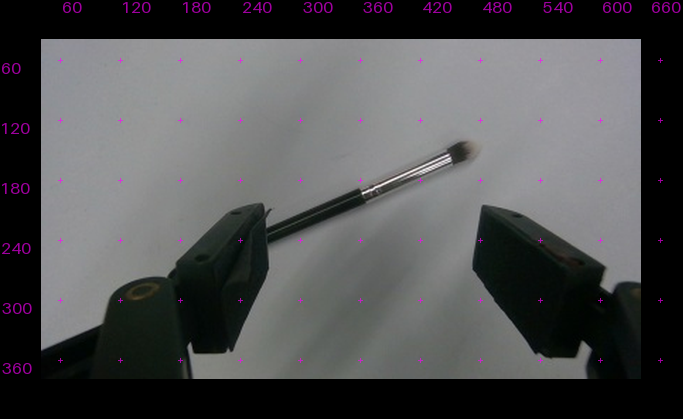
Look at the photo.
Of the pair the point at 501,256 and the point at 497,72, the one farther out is the point at 497,72.
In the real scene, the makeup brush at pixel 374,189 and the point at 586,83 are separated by 3.9 in, point to point.
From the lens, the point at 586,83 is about 5.0 in away.
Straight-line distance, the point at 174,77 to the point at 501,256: 6.3 in.
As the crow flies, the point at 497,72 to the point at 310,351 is 5.9 in.
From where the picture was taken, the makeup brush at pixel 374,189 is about 5.5 in away.
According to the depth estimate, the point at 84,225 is 6.2 in from the camera.
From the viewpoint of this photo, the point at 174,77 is 5.9 in away.
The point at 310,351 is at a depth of 5.7 in.
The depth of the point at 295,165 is 5.6 in.
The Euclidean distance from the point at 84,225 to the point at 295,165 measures 4.6 in.
